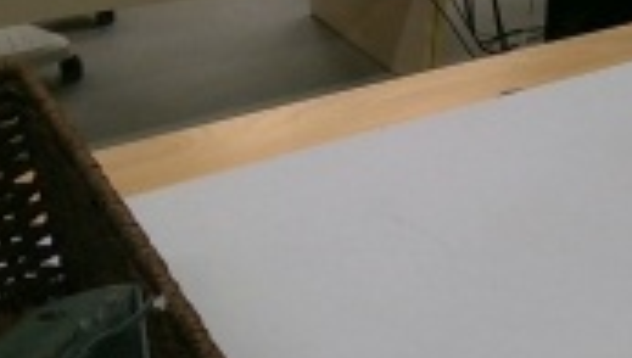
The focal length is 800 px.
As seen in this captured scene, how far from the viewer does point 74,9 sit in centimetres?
146.3

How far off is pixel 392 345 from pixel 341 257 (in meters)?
0.07

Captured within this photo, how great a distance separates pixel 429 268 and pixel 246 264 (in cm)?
9.7

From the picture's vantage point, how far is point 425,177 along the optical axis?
0.50m

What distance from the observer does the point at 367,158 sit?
0.52 metres

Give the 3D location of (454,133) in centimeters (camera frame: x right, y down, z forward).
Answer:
(9.6, -3.1, 54.3)

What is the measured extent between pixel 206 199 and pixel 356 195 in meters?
0.09

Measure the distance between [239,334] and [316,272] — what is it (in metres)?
0.06

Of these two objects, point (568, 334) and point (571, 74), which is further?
point (571, 74)

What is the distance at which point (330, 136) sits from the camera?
0.58 meters

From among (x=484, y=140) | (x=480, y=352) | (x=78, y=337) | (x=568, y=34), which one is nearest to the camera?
(x=78, y=337)

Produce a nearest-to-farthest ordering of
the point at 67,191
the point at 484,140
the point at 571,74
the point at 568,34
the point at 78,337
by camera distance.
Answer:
1. the point at 78,337
2. the point at 67,191
3. the point at 484,140
4. the point at 571,74
5. the point at 568,34

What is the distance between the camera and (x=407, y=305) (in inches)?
15.55

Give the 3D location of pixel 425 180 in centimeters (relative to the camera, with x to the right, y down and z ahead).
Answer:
(6.9, 0.1, 49.3)

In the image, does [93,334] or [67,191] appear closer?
[93,334]

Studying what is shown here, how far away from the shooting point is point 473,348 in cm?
36.8

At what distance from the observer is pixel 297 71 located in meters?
1.96

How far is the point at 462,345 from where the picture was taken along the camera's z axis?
370 mm

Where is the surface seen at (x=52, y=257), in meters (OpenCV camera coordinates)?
(-0.125, 0.039, 0.399)

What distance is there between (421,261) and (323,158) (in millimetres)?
119

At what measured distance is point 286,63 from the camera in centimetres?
199.4

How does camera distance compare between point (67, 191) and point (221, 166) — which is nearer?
point (67, 191)

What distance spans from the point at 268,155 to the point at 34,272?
7.81 inches
